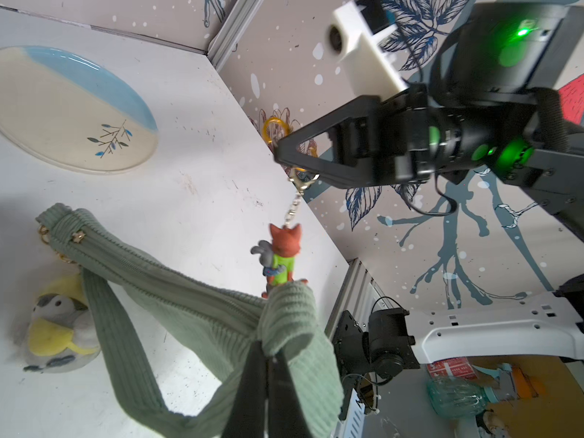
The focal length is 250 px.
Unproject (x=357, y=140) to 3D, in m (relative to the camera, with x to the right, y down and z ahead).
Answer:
(0.052, -0.060, 0.206)

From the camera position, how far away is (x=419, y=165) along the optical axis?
0.609 feet

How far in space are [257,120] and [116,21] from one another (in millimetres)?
402

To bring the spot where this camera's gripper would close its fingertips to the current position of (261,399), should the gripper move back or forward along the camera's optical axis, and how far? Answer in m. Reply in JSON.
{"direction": "back", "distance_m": 0.028}

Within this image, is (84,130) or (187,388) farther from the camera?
(84,130)

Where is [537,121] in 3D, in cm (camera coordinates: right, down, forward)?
(19.2, -7.2, 21.2)

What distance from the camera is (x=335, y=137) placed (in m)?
0.223

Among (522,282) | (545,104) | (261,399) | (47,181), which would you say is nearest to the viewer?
(261,399)

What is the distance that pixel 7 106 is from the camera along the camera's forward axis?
0.849 ft

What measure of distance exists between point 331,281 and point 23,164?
0.581 metres

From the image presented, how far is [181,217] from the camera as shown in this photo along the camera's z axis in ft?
1.252

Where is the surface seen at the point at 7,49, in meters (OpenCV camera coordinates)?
(-0.374, -0.209, 0.282)

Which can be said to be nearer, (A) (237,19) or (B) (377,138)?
(B) (377,138)

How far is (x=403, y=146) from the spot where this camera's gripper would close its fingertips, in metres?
0.160

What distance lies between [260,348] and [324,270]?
54.5cm

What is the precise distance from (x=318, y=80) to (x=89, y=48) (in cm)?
50.5

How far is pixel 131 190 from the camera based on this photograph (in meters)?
0.339

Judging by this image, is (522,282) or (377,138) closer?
(377,138)

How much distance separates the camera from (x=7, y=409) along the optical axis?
17.9cm

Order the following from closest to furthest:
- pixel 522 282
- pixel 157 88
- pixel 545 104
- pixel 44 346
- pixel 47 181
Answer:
pixel 44 346, pixel 545 104, pixel 47 181, pixel 157 88, pixel 522 282

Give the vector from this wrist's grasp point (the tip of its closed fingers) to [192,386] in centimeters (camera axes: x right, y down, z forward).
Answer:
(-11.1, 13.9, 19.2)

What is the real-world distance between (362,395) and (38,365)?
1.638 feet

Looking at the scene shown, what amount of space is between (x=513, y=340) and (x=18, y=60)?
2.422ft

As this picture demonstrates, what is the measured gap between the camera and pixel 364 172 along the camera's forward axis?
201mm

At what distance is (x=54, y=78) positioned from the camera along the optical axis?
0.315 meters

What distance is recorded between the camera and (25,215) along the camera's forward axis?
236mm

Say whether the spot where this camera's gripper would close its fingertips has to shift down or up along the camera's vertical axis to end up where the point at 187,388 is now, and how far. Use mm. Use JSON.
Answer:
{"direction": "down", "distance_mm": 139}
